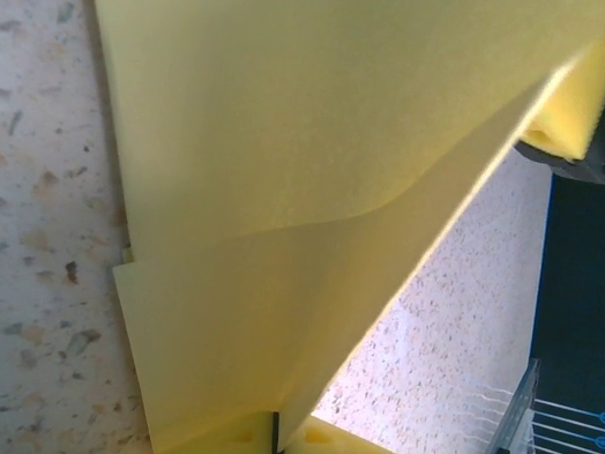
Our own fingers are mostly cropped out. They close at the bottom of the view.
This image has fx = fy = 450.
Aligning the claw with the sheet near (308, 169) in the tool frame takes 0.5 cm right and 5.2 cm up.
For the fingertips to be even with the sheet near (308, 169), the arm must advance 1.4 cm.
